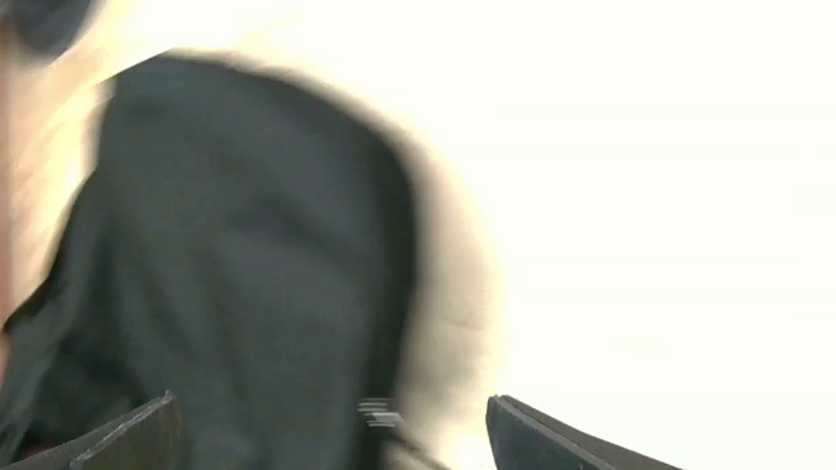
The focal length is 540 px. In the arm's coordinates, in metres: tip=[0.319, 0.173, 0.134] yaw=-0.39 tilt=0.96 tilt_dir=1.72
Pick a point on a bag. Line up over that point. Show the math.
Bag: at (221, 296)
Where the gripper would land: (492, 361)
Gap right in the image: about -0.134 m
Gap up in the image: about 0.031 m
Image right, in the arm's axes = (cos(yaw), sin(yaw)) = (cos(-0.39), sin(-0.39)) = (0.925, -0.380)
Image up, in the arm's axes = (-sin(yaw), cos(yaw)) = (0.380, 0.925)
Move = gap right * image right + gap up * image up = -0.134 * (0.925, -0.380) + 0.031 * (0.380, 0.925) = (-0.112, 0.080) m
Target = tip + move = (0.319, 0.173) + (-0.112, 0.080) = (0.207, 0.253) m
Distance to move = sqrt((-0.112)^2 + 0.080^2) = 0.138 m
Lined up already (within 0.02 m)? 0.138 >= 0.02, so no
